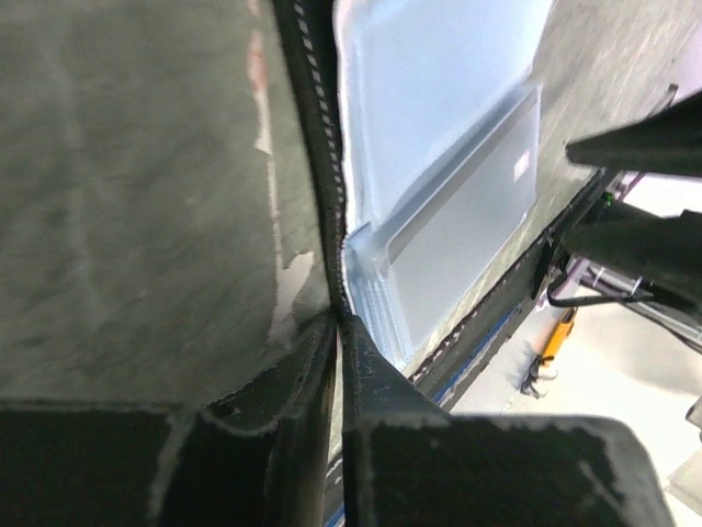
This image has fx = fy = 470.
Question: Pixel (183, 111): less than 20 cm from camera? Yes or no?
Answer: yes

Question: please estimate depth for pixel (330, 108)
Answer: approximately 9.7 cm

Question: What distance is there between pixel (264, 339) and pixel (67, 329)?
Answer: approximately 5.6 cm

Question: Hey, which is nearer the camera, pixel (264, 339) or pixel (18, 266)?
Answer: pixel (18, 266)

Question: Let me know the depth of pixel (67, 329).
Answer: approximately 8.0 cm

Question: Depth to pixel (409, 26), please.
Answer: approximately 10.5 cm

